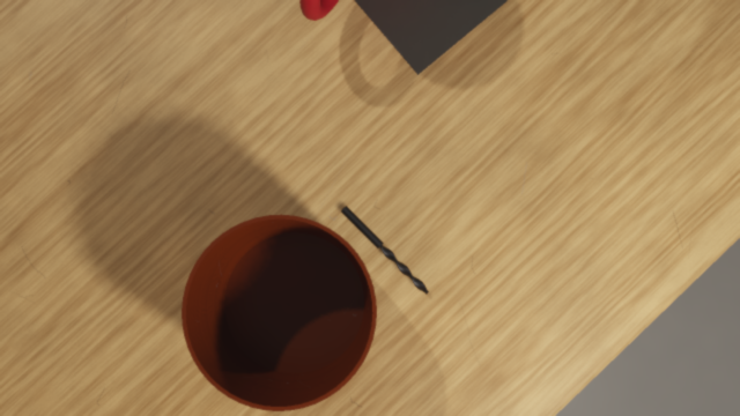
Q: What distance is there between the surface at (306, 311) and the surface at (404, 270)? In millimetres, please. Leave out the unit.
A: 57
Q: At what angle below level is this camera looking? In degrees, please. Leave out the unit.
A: 86
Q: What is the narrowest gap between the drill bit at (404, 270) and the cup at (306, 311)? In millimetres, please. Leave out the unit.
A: 13
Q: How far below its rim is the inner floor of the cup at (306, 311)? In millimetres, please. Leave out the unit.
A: 65
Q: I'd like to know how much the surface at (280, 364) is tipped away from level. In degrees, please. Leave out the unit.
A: 1
